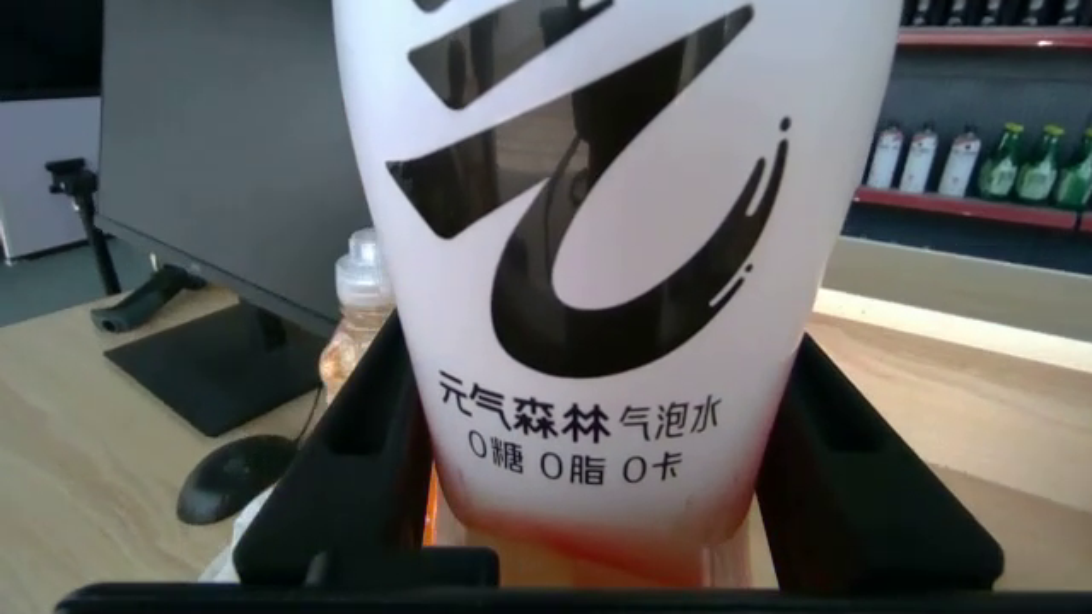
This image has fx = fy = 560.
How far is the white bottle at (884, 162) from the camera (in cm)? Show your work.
Physical span ≈ 19.5 cm
Edge pixels: (879, 189), (893, 122)
Span in pixels = √((893 − 879)² + (189 − 122)²) = 68 px
Depth = focal length × physical span ÷ span in pixels = 560 × 19.5 ÷ 68 = 160.6 cm
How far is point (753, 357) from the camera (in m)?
0.071
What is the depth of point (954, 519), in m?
0.068
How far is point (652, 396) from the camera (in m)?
0.070
